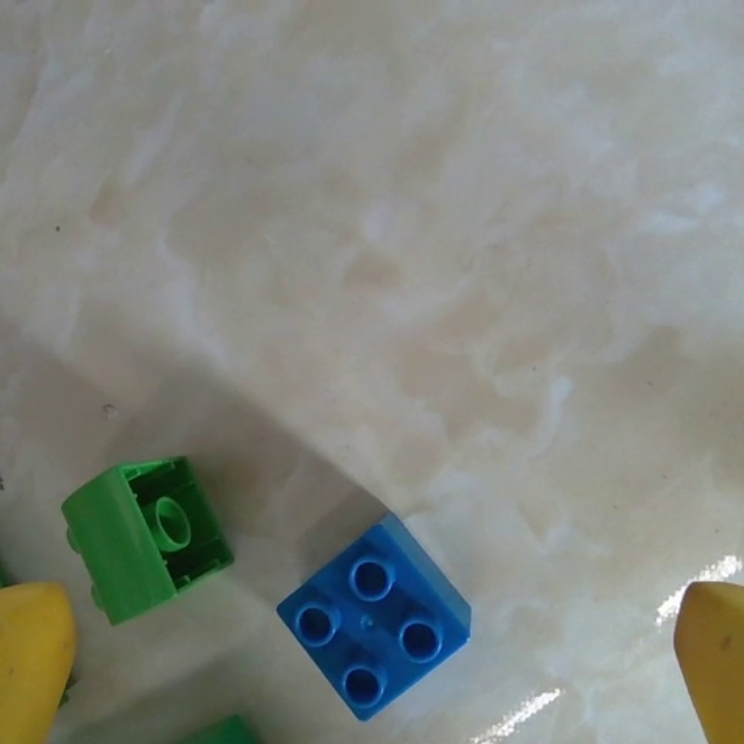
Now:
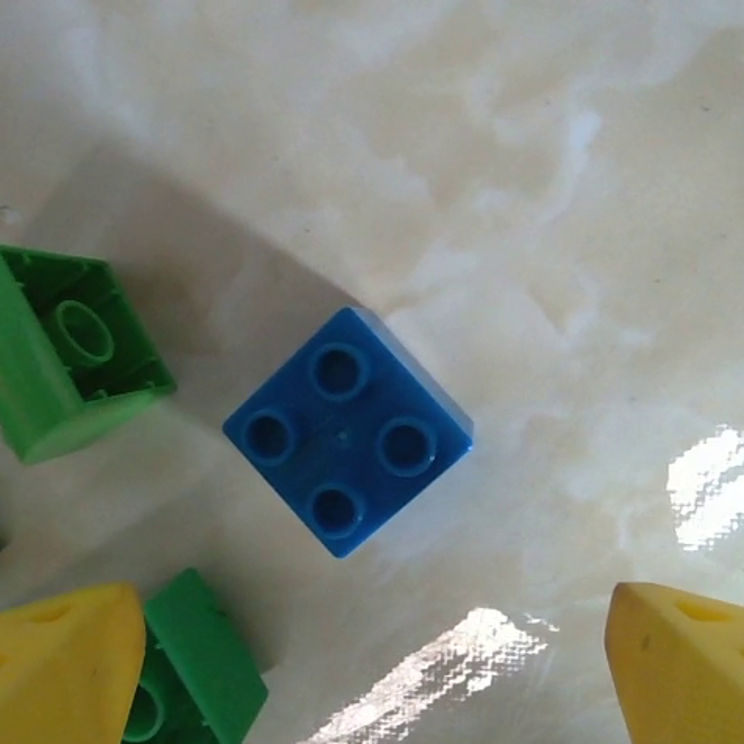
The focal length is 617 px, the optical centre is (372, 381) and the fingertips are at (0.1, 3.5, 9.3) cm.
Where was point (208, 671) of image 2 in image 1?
out of view
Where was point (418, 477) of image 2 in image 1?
[427, 663]
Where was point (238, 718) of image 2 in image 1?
out of view
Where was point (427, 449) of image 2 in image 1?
[436, 643]
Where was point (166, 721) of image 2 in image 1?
out of view
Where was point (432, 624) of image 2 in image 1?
out of view
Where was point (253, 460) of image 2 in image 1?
[302, 640]
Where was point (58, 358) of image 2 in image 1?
[158, 553]
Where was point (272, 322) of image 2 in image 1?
[316, 516]
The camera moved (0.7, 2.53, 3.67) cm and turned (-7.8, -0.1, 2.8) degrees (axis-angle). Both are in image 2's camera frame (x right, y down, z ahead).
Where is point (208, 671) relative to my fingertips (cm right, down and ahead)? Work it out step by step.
In image 1: out of view, so can't triangulate
Depth by eye: about 11.4 cm
Right of the camera = (x - centre x) * depth / focal length = (208 - 372) * 11.4 / 617 = -3.0 cm
Down from the camera = (y - centre y) * depth / focal length = (671 - 381) * 11.4 / 617 = 5.4 cm
From the fingertips = (right, down, depth) - fingertips = (-3.0, 5.4, 11.4) - (0.1, 3.5, 9.3) = (-3.1, 1.9, 2.1) cm
If I closed now, would that point be between the fingertips? no
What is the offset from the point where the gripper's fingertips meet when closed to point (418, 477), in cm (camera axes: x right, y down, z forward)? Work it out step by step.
In image 1: (427, 663)
Lens distortion: small
Corrected for the turn = (427, 663) rotated by (7.8, 0.1, -2.8) degrees = (436, 564)
Shift in y = 564 - 477 = 87 px
Pixels from centre = 564 - 381 = 183 px
Depth = (focal length * move down - pixels from centre * move ahead) / shift = (617 * 2.53 - 183 * 3.67) / 87 = (1561.01 - 671.61) / 87 = 889.4 / 87 = 10.2 cm
Right of the camera = (x - centre x) * depth / focal length = (418 - 372) * 10.2 / 617 = 0.8 cm
Down from the camera = (y - centre y) * depth / focal length = (477 - 381) * 10.2 / 617 = 1.6 cm
From the fingertips = (right, down, depth) - fingertips = (0.8, 1.6, 10.2) - (0.1, 3.5, 9.3) = (0.7, -1.9, 0.9) cm
If I closed now, would that point be between the fingertips? no
